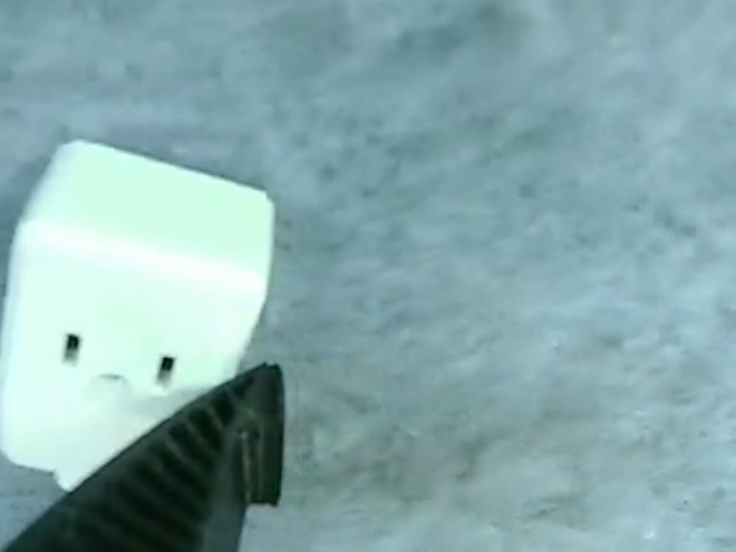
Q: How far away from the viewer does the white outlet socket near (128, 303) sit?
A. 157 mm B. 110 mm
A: B
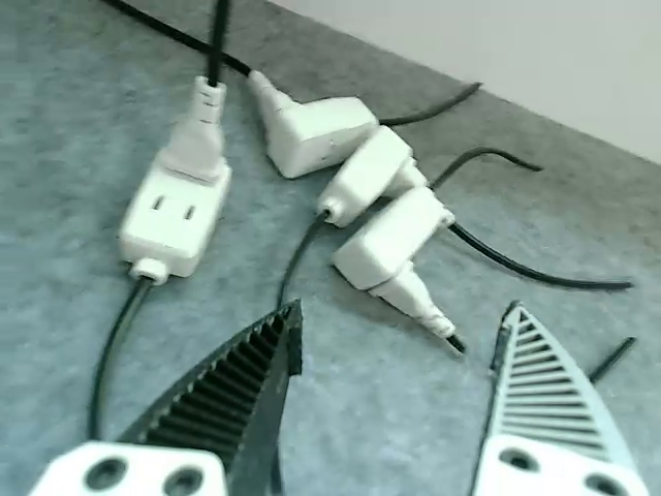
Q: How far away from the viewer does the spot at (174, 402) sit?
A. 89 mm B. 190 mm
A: A
